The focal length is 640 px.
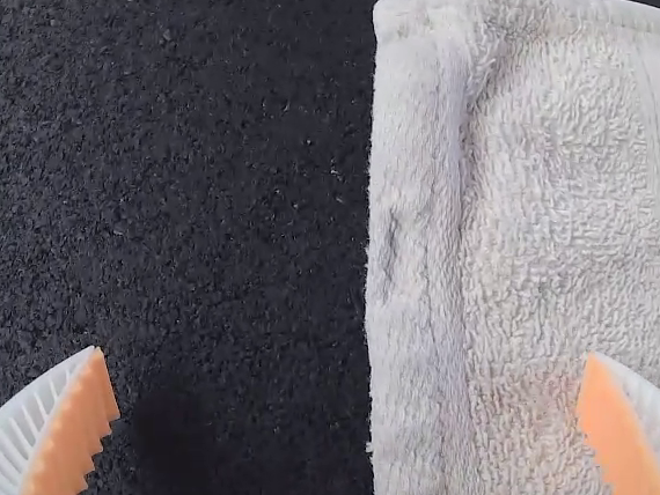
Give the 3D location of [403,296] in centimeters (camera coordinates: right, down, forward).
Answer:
(1.4, 0.9, 11.8)

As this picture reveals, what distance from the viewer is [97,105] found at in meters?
0.14

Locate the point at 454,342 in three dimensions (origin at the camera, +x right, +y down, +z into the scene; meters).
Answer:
(0.023, 0.018, 0.115)

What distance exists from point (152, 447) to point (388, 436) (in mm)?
45

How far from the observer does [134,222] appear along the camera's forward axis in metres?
0.13

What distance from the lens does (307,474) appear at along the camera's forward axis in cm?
11.0

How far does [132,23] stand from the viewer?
0.14 m

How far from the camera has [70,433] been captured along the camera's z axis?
0.09 meters

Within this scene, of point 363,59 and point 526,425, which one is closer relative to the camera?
point 526,425

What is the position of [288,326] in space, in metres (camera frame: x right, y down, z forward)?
(-0.008, 0.015, 0.119)

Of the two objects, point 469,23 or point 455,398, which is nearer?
point 455,398

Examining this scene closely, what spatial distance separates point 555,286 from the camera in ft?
0.38

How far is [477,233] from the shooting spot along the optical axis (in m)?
0.12

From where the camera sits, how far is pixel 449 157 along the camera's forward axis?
4.93 inches

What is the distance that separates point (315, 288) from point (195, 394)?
0.101ft

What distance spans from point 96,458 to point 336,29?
0.11m

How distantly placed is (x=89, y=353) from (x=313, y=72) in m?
0.07

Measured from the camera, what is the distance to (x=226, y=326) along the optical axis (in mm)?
119

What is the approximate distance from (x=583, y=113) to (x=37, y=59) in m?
0.13

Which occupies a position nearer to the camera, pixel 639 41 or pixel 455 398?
pixel 455 398
